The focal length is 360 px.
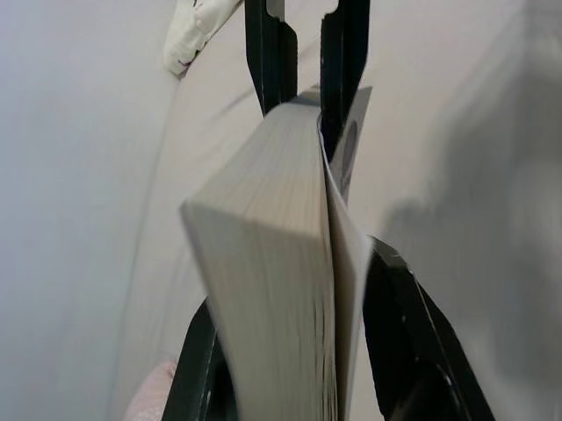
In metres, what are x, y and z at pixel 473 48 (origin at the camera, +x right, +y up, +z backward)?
(0.158, 0.135, -0.293)

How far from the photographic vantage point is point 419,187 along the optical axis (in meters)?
0.292

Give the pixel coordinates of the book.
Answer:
(272, 263)

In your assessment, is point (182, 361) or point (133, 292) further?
point (133, 292)

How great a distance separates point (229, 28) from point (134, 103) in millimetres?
343

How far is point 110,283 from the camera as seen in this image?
0.879 meters

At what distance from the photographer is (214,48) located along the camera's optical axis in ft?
2.718

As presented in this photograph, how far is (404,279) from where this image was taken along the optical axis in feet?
0.250

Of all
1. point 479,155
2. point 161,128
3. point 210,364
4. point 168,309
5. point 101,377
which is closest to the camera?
point 210,364

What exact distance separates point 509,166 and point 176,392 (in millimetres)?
277

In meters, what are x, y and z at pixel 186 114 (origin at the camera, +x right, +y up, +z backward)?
(-0.239, 0.234, -0.859)

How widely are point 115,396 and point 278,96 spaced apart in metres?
0.926

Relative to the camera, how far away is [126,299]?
35.30 inches

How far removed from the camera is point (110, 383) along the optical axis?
33.82 inches

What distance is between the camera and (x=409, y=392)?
66 millimetres

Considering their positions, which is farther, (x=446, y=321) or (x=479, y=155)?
(x=479, y=155)

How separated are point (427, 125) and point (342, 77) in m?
0.211

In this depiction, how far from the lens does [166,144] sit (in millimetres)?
945
